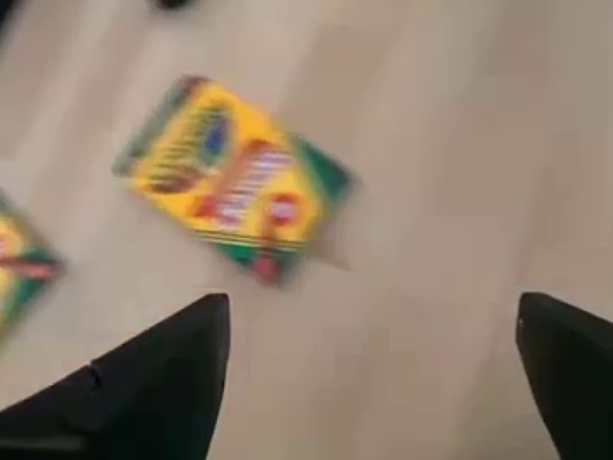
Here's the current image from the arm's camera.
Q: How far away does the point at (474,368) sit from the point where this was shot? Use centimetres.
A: 27 cm
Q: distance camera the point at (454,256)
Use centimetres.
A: 28 cm
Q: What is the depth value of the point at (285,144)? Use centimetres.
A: 30 cm
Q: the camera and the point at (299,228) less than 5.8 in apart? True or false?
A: False
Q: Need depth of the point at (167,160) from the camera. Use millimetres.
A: 303 mm
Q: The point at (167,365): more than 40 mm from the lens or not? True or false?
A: True
